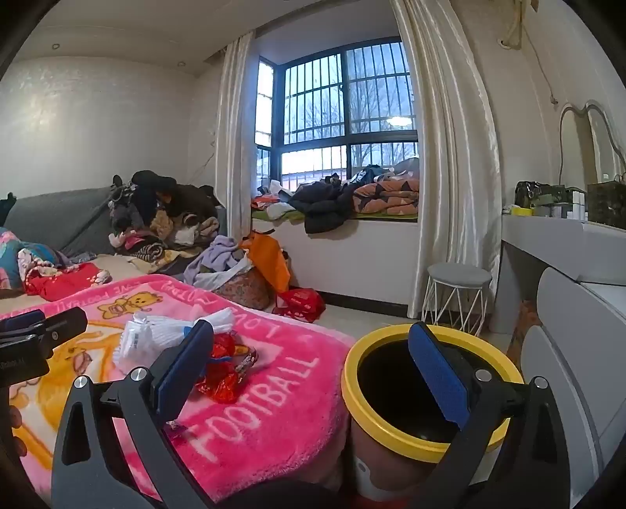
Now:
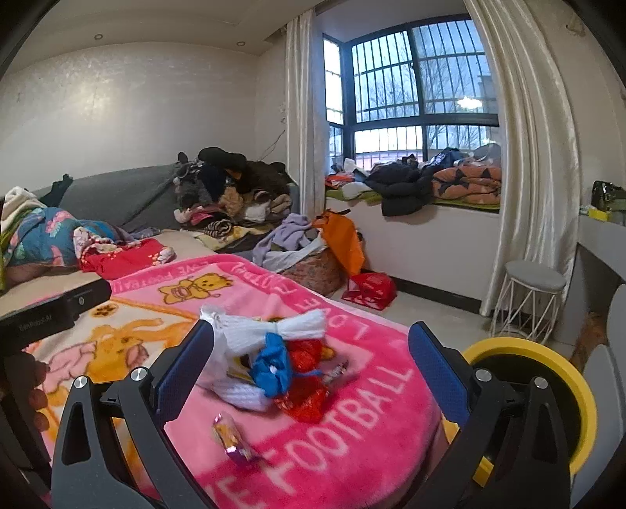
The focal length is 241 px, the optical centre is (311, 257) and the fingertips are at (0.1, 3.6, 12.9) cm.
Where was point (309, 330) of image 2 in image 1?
[219, 324]
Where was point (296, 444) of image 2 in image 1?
[215, 419]
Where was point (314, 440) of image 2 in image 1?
[230, 416]
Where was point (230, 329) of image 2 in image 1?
[156, 327]
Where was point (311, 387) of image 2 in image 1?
[223, 371]
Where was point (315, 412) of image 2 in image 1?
[229, 392]
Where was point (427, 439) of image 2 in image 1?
[336, 414]
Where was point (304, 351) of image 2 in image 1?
[218, 344]
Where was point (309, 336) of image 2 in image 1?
[220, 330]
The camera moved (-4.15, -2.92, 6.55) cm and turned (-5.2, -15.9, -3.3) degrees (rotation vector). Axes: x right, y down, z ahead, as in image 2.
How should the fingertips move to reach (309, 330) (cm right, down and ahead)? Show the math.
Same point in image 1: (219, 324)
Lens distortion: too large to triangulate
Depth ≈ 29.8 cm
Right of the camera ≈ -0.3 cm
Down from the camera ≈ 9.3 cm
Offset = (right, down, depth) − fingertips = (-0.3, 9.3, 29.8) − (0.1, 3.6, 12.9) = (-0.4, 5.7, 16.9) cm
Is that point where the fingertips would close? no
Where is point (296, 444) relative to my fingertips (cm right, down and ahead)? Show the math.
Same point in image 1: (215, 419)
Lens distortion: too large to triangulate
Depth ≈ 19.5 cm
Right of the camera ≈ -1.6 cm
Down from the camera ≈ 19.5 cm
Offset = (right, down, depth) − fingertips = (-1.6, 19.5, 19.5) − (0.1, 3.6, 12.9) = (-1.7, 15.9, 6.6) cm
Is that point where the fingertips would close? no
